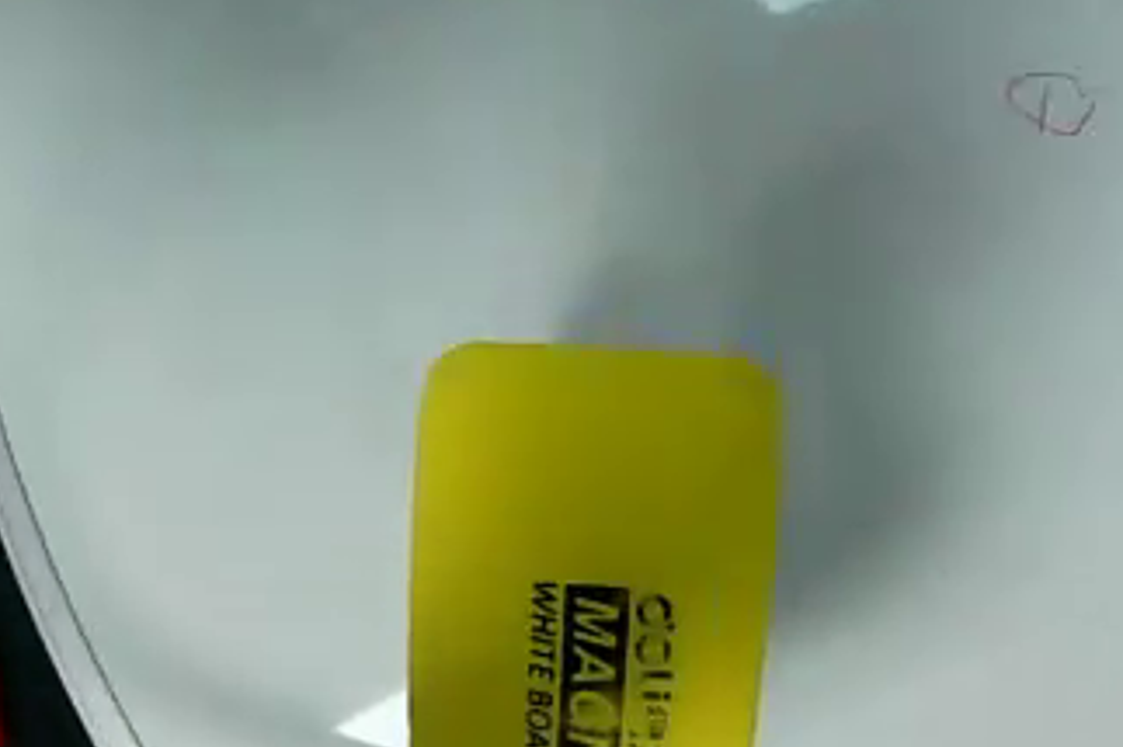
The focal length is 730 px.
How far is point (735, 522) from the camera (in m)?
0.091
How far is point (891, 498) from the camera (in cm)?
17.2
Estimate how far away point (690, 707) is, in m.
0.088
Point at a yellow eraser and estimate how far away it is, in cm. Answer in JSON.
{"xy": [596, 484], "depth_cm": 9.0}
